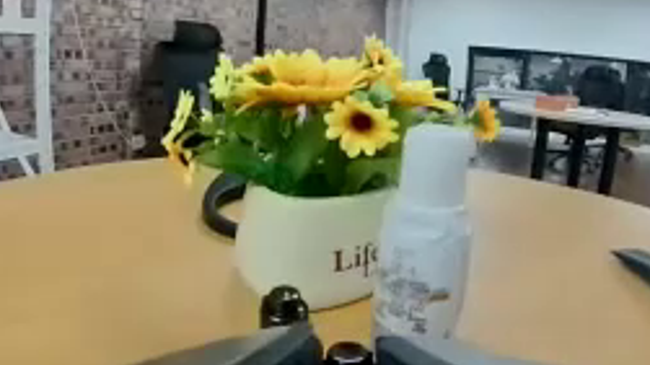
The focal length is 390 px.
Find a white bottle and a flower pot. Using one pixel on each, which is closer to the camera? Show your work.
White bottle: pixel (425, 239), depth ≈ 14.5 cm
Flower pot: pixel (309, 244), depth ≈ 24.3 cm
Compare the depths: 14.5 < 24.3
Closer to the camera: white bottle
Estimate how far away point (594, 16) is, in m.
4.67
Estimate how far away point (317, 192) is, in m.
0.26
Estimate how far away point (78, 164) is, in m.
1.96
